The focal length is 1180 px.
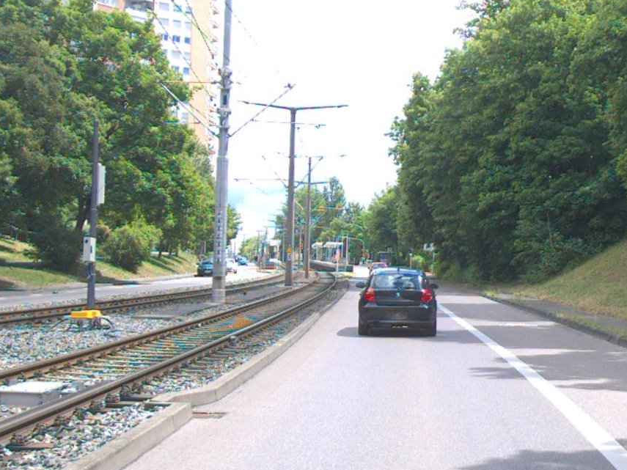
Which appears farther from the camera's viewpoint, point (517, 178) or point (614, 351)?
point (517, 178)

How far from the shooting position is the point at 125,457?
899 centimetres

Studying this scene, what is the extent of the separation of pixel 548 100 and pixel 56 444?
54052mm

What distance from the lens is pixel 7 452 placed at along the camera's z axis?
9699 mm

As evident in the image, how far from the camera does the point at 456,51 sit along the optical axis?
69.6 m

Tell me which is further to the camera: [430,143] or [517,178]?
[430,143]

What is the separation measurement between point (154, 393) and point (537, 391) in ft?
15.1

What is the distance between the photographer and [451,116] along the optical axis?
6877cm

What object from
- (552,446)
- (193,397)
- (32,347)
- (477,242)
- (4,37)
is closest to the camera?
(552,446)

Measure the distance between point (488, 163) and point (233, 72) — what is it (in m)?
27.3

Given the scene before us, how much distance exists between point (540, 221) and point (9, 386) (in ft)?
153

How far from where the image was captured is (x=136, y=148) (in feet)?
238

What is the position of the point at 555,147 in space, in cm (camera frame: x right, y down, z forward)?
(1240, -431, 6005)

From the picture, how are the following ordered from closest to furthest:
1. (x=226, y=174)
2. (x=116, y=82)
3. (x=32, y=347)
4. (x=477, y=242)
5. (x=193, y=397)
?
(x=193, y=397), (x=32, y=347), (x=226, y=174), (x=116, y=82), (x=477, y=242)

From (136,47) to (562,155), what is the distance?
85.3ft

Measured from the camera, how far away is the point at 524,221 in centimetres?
5947

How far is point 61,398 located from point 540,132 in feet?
169

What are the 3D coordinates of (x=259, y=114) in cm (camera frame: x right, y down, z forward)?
(-179, -386, 4063)

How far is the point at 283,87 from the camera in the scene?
133ft

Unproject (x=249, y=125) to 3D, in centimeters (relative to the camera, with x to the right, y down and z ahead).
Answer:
(-212, -353, 4064)

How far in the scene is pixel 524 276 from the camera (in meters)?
60.3

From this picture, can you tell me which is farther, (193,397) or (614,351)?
(614,351)

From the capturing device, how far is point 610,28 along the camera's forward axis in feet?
122
